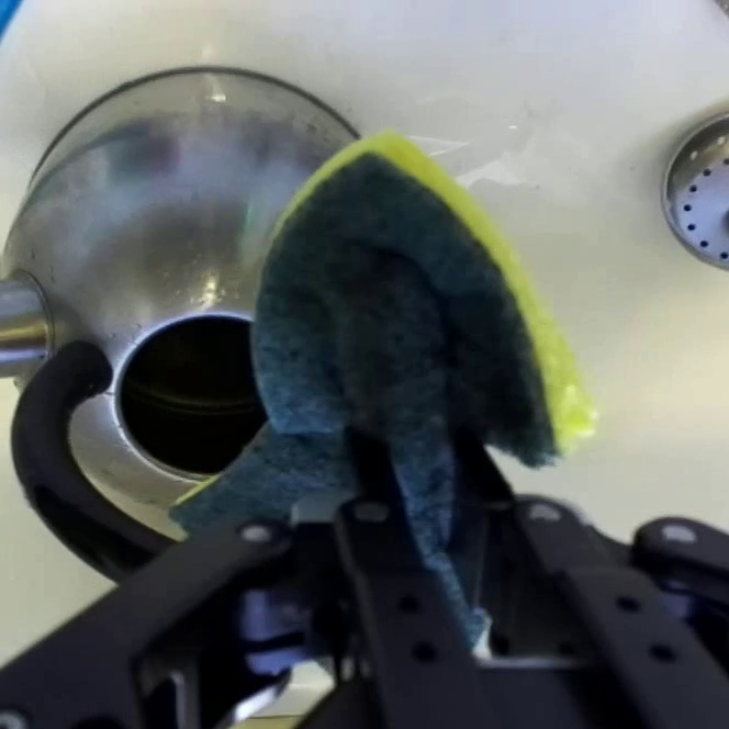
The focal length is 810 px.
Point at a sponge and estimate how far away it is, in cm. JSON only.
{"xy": [321, 340], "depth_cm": 15.3}
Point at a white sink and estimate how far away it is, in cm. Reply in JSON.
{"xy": [706, 374], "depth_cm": 45.4}
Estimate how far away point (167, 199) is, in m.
0.30
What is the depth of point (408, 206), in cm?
13.6
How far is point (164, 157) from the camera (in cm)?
30.9
